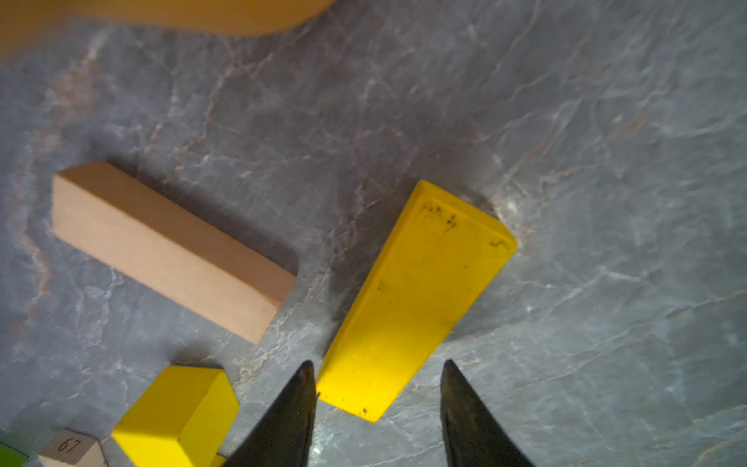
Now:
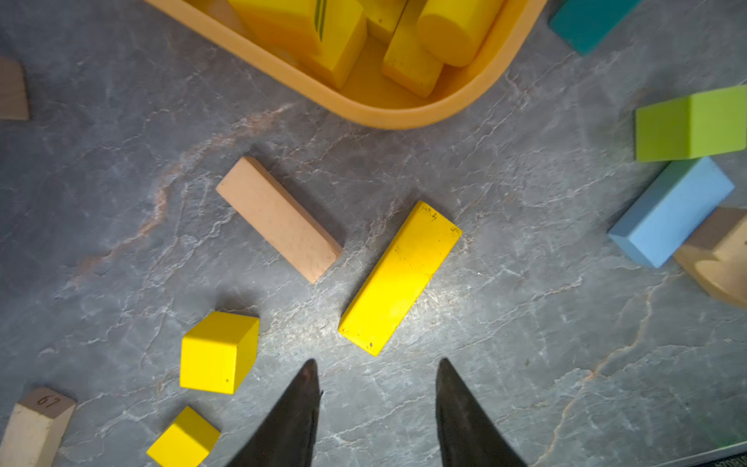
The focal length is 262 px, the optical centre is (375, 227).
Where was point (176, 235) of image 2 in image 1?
[77, 288]
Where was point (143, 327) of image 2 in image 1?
[110, 382]
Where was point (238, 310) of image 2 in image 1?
[195, 362]
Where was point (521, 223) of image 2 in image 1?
[655, 179]
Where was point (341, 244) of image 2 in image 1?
[292, 272]
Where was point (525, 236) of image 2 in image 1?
[662, 205]
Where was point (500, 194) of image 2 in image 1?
[602, 122]
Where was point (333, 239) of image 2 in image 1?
[274, 272]
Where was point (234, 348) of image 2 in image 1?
[174, 442]
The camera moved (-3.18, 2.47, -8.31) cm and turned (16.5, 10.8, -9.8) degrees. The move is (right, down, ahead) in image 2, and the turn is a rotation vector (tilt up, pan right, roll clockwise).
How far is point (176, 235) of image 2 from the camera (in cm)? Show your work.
Match in image 1: (77, 288)
Lens distortion: small
With the camera's turn undone = (77, 288) rotated by (-16.5, -10.8, 9.8) degrees = (-134, 327)
Disparity in x = -134 - 176 = -310 px
Pixels from centre = -134 - 375 = -509 px
Depth = (focal length × move right - pixels from centre × move ahead) / disparity = (262 × (-3.18) - (-509) × (-8.31)) / (-310) = (-833.16 - 4229.79) / (-310) = -5062.95 / (-310) = 16.3 cm
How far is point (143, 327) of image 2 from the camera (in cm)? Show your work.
Match in image 1: (110, 382)
Lens distortion: small, but non-square pixels can throw off triangulation
Depth by eye ≈ 17.3 cm
